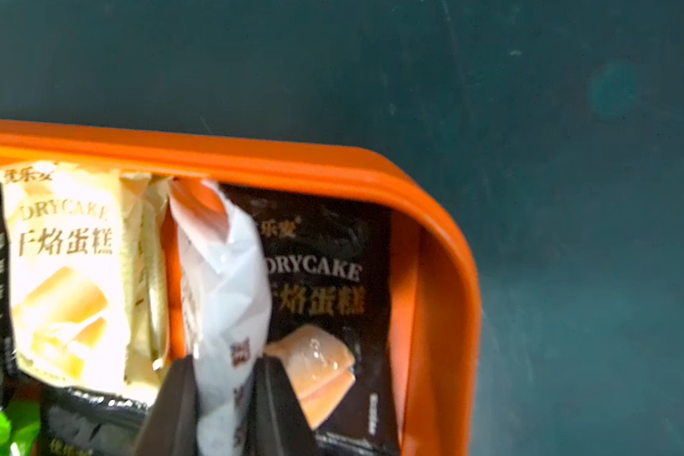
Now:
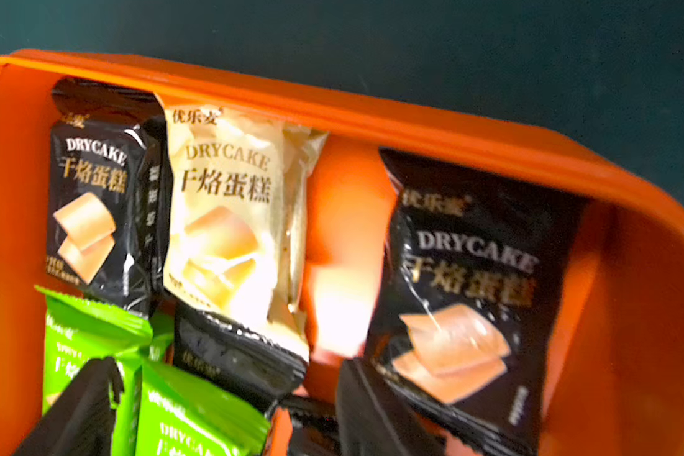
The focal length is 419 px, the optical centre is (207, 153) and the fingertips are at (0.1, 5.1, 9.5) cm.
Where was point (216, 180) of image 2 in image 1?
[57, 239]
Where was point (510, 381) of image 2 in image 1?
[360, 390]
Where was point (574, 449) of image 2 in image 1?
[424, 445]
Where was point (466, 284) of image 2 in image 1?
[307, 302]
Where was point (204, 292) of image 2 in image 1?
[57, 365]
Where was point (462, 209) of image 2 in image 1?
[294, 230]
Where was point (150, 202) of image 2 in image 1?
out of view
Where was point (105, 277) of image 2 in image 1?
out of view
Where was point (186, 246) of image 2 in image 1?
[29, 317]
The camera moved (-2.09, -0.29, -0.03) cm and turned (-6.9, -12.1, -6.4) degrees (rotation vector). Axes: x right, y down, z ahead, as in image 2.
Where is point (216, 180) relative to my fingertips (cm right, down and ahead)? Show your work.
In image 1: (57, 239)
Lens distortion: small
Without the rotation = (57, 239) rotated by (6.9, 12.1, 6.4) degrees = (147, 173)
Parallax in x = 147 - 216 = -69 px
Pixels from centre = 147 - 207 = -60 px
Depth = (focal length · move right - pixels from centre · move ahead) / parallax = (419 · (-2.09) - (-60) · (-0.03)) / (-69) = (-875.71 - 1.8) / (-69) = -877.51 / (-69) = 12.7 cm
Right of the camera = (x - centre x) · depth / focal length = (216 - 207) · 12.7 / 419 = 0.3 cm
Down from the camera = (y - centre y) · depth / focal length = (180 - 153) · 12.7 / 419 = 0.8 cm
From the fingertips = (right, down, depth) - fingertips = (0.3, 0.8, 12.7) - (0.1, 5.1, 9.5) = (0.2, -4.3, 3.2) cm
Would the fingertips close on that exact spot? no
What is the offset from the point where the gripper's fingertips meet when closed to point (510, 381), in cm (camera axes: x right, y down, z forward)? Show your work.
In image 1: (360, 390)
Lens distortion: small
Without the rotation = (360, 390) rotated by (6.9, 12.1, 6.4) degrees = (429, 367)
Parallax in x = 429 - 510 = -81 px
Pixels from centre = 429 - 207 = 222 px
Depth = (focal length · move right - pixels from centre · move ahead) / parallax = (419 · (-2.09) - 222 · (-0.03)) / (-81) = (-875.71 - (-6.66)) / (-81) = -869.05 / (-81) = 10.7 cm
Right of the camera ≈ 7.8 cm
Down from the camera ≈ 5.5 cm
From the fingertips = (right, down, depth) - fingertips = (7.8, 5.5, 10.7) - (0.1, 5.1, 9.5) = (7.7, 0.4, 1.2) cm
Would the fingertips close on that exact spot? no
